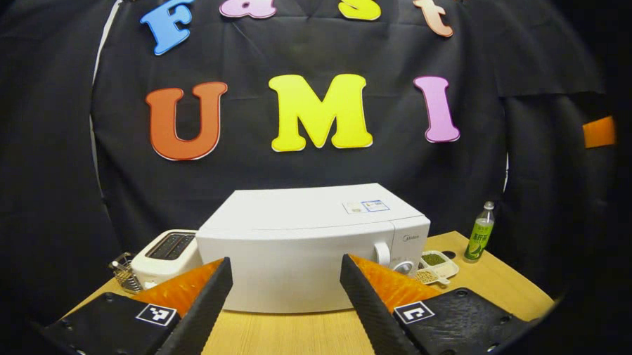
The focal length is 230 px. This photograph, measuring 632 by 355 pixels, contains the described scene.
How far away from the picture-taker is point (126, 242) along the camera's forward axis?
628mm

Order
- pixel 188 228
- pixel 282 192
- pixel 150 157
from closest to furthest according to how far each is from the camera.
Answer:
pixel 282 192 → pixel 150 157 → pixel 188 228

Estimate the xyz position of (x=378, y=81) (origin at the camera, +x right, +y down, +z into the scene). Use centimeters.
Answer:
(23.3, -38.4, 71.5)

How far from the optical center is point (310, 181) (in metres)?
0.73

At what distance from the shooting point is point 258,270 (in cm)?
33.6

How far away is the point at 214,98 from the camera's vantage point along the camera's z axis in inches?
25.02

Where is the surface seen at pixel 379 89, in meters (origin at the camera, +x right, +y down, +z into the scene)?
(0.235, -0.347, 0.720)

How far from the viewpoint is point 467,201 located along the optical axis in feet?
2.70

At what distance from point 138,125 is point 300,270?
727 mm

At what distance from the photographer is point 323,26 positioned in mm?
654

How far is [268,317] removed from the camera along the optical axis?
37.8 centimetres

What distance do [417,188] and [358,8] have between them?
2.740 ft

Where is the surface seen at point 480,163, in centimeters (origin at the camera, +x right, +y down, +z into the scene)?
(72.5, -5.4, 79.2)

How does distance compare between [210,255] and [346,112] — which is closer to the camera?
[210,255]

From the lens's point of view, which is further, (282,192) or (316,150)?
(316,150)

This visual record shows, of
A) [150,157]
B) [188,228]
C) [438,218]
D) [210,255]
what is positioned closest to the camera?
[210,255]

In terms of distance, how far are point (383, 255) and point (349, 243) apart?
0.06 metres

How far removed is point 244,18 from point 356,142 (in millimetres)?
667

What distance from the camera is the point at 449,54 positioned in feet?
2.26

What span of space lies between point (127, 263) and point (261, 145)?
1.872 ft

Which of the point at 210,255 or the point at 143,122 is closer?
the point at 210,255

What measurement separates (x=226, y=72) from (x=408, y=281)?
2.576 ft

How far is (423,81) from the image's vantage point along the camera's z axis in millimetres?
711
